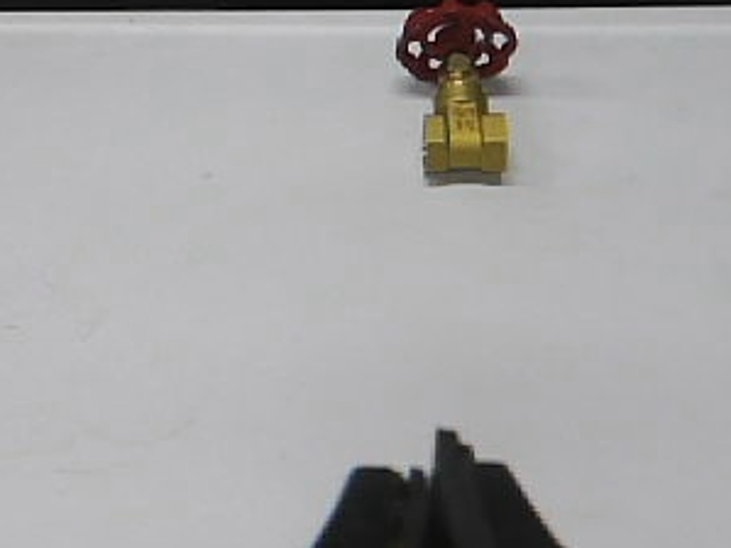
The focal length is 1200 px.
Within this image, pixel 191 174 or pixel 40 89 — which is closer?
pixel 191 174

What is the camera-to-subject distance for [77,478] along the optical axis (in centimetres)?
40.1

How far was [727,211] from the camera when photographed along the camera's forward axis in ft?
1.57

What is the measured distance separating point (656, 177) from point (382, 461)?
17.9 cm

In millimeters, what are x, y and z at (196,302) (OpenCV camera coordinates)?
(-63, 11, 452)

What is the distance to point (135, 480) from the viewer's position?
1.310ft

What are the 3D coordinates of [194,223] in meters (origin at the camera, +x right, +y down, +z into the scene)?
(-0.068, -0.020, 0.482)

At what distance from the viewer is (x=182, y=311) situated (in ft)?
1.48

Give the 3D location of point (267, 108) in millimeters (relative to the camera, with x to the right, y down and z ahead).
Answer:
(-43, -73, 530)

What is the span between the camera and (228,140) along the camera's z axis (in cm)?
51.6

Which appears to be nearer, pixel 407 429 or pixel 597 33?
pixel 407 429

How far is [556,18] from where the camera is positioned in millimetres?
572

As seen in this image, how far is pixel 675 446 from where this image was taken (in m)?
0.40

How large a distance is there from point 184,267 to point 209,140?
0.07 meters

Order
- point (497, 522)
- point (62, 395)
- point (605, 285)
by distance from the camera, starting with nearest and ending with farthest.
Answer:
point (497, 522) < point (62, 395) < point (605, 285)

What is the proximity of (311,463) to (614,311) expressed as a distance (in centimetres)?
12.9

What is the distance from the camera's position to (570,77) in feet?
1.78

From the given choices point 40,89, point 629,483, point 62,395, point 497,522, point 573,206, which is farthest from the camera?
point 40,89

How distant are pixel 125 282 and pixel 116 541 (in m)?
0.11

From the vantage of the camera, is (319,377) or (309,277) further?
(309,277)

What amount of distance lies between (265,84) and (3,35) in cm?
12.8

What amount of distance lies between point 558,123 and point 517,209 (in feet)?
0.19

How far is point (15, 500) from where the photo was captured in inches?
15.56
